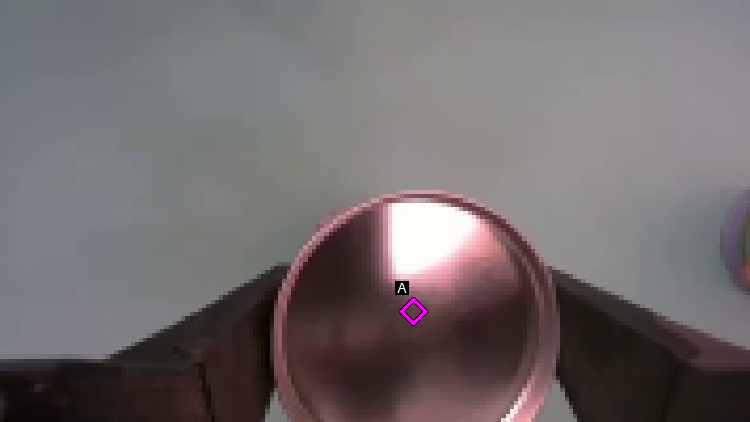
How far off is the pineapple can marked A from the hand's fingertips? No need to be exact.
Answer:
That's about 1 inch.
